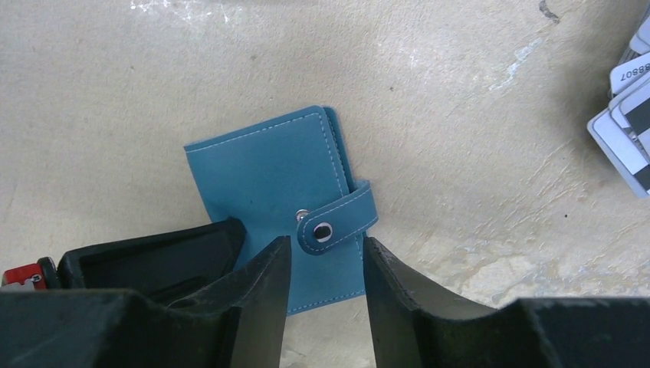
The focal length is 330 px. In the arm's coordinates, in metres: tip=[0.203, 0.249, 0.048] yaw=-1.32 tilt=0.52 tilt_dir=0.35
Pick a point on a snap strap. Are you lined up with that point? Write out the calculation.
Snap strap: pixel (333, 224)
Spot straight below the gripper: (329, 232)
Error right in the picture ≈ 0.002 m
Error up in the picture ≈ 0.004 m
Picture right, in the arm's axes = (cos(yaw), sin(yaw)) = (cos(-1.32), sin(-1.32)) = (0.248, -0.969)
Picture up, in the arm's axes = (-sin(yaw), cos(yaw)) = (0.969, 0.248)
Move = error right * picture right + error up * picture up = 0.002 * (0.248, -0.969) + 0.004 * (0.969, 0.248) = (0.004, -0.001) m
Target = tip + move = (0.203, 0.249) + (0.004, -0.001) = (0.207, 0.248) m
Length of the move = sqrt(0.004^2 + (-0.001)^2) = 0.004 m
Lined up (within 0.02 m)? 0.004 < 0.02, so yes
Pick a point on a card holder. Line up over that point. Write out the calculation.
Card holder: pixel (271, 172)
Spot straight below the gripper: (329, 232)
Error right in the picture ≈ -0.029 m
Error up in the picture ≈ 0.027 m
Picture right, in the arm's axes = (cos(yaw), sin(yaw)) = (cos(-1.32), sin(-1.32)) = (0.248, -0.969)
Picture up, in the arm's axes = (-sin(yaw), cos(yaw)) = (0.969, 0.248)
Move = error right * picture right + error up * picture up = -0.029 * (0.248, -0.969) + 0.027 * (0.969, 0.248) = (0.019, 0.035) m
Target = tip + move = (0.203, 0.249) + (0.019, 0.035) = (0.222, 0.284) m
Length of the move = sqrt(0.019^2 + 0.035^2) = 0.040 m
Lined up to begin with (within 0.02 m)? 0.040 >= 0.02, so no
